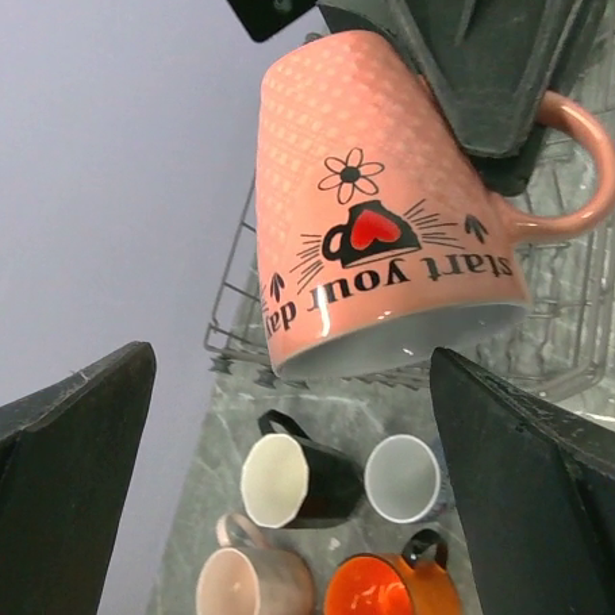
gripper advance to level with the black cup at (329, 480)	10.0 cm
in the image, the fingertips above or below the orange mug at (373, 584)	above
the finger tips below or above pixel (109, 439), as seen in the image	above
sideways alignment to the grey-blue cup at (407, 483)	right by 9.5 cm
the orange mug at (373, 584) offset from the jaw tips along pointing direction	2.2 cm
